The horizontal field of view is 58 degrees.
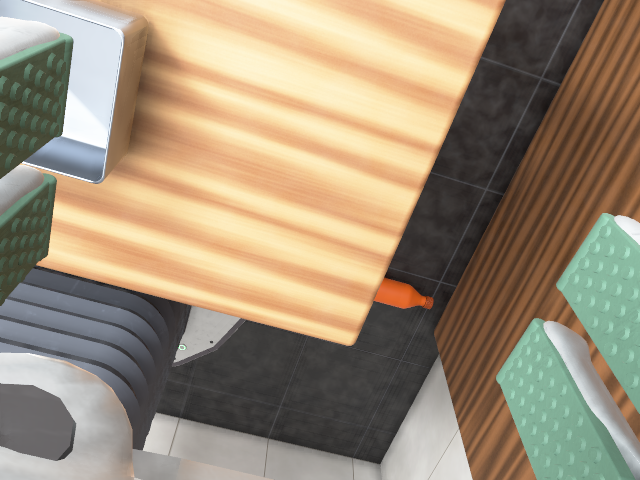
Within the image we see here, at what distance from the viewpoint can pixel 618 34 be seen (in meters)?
1.18

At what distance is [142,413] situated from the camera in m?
0.86

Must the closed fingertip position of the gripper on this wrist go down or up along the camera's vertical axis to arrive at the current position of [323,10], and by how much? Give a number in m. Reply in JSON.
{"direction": "up", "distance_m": 0.217}

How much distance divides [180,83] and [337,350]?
1293 mm

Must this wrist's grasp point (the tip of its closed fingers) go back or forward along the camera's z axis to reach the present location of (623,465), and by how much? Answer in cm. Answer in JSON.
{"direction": "back", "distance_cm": 2.5}

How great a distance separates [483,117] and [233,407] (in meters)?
1.18

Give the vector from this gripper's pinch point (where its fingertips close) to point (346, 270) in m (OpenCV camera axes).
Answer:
(0.032, 0.038, 0.565)

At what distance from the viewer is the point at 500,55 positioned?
4.424 feet

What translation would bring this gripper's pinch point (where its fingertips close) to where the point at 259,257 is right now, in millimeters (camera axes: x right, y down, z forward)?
(-71, 22, 557)

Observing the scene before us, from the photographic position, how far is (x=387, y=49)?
57.2cm

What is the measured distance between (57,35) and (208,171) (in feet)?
1.76

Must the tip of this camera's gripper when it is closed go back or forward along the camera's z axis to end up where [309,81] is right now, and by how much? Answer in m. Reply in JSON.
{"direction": "forward", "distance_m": 0.458}

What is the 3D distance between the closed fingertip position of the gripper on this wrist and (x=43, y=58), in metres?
0.06

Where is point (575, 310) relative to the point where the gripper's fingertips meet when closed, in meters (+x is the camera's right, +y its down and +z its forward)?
(0.056, 0.017, -0.004)

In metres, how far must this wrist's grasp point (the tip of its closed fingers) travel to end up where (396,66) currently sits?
0.49

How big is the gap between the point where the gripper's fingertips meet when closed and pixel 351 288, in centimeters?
58.1

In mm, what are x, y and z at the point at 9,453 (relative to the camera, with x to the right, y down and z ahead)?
(-19, 13, 35)

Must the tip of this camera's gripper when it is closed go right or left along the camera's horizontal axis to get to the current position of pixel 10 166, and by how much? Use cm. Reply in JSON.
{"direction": "left", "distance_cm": 5.1}

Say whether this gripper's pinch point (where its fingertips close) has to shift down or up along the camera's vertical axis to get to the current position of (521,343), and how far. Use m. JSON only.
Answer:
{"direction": "down", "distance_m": 0.027}

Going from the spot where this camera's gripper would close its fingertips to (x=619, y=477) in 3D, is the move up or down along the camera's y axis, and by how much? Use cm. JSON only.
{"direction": "down", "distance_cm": 4.3}
